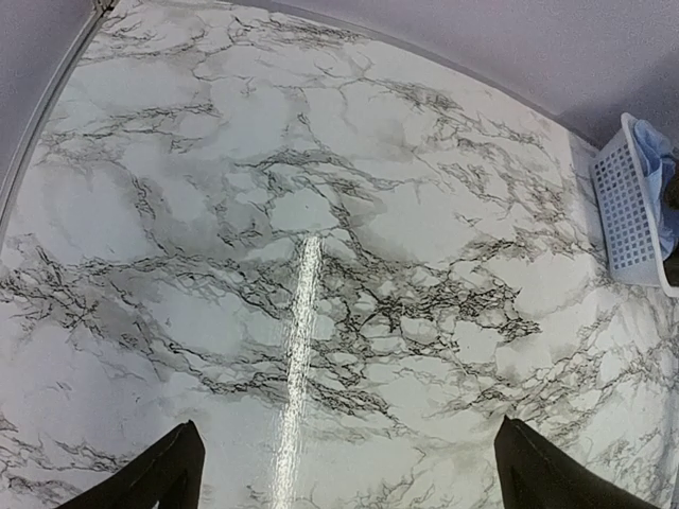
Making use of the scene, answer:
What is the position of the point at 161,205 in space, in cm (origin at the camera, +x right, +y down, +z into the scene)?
(-15.1, -4.6, 26.4)

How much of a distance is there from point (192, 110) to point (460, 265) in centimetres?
29.6

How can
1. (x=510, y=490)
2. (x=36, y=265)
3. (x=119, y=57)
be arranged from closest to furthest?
(x=510, y=490) → (x=36, y=265) → (x=119, y=57)

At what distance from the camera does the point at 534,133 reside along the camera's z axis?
43.3 cm

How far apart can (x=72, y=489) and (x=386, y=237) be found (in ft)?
1.17

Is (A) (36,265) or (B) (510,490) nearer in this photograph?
(B) (510,490)

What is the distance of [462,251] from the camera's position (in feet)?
1.13

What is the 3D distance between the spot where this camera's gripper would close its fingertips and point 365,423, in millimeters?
205

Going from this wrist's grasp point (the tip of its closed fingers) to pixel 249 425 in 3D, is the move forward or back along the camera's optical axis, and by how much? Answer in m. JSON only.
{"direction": "forward", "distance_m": 0.159}

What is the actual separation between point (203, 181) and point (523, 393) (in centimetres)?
38.1

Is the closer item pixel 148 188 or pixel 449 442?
pixel 148 188

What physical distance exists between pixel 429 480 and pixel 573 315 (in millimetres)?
269

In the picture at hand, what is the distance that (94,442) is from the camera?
20.8 cm

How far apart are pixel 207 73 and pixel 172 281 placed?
204 mm

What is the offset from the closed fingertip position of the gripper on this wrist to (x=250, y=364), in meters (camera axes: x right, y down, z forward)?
(-0.075, 0.026, 0.170)

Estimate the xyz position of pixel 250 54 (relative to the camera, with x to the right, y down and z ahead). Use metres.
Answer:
(-0.098, -0.213, 0.318)

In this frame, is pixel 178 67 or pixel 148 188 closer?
pixel 148 188

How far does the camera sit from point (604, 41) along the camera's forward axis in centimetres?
31.8

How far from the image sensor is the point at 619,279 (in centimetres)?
41.4

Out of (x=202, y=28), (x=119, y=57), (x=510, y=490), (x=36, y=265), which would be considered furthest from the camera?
(x=202, y=28)

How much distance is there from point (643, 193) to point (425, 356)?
0.35 metres

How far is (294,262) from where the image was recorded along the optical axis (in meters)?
0.29

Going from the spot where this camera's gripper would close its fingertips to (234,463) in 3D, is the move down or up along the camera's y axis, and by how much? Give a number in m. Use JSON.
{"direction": "down", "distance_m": 0.105}

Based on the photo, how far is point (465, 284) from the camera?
0.34 metres

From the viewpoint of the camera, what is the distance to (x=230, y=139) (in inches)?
11.58

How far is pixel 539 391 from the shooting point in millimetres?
346

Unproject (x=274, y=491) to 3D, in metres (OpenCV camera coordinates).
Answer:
(-0.058, 0.186, 0.245)
